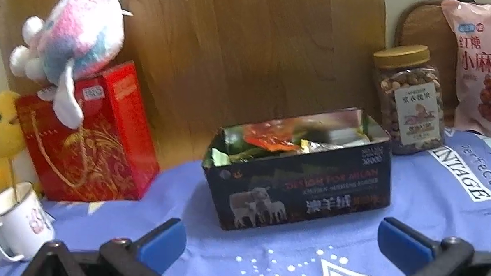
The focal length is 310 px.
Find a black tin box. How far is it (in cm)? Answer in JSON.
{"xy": [276, 189], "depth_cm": 32.2}
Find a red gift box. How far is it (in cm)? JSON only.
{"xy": [105, 161], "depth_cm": 39.7}
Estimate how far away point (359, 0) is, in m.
0.43
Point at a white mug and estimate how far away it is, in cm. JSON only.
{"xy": [27, 223], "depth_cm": 29.1}
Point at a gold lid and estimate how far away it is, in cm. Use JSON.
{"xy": [409, 55], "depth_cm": 39.3}
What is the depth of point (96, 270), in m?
0.08
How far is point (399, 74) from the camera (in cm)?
40.5
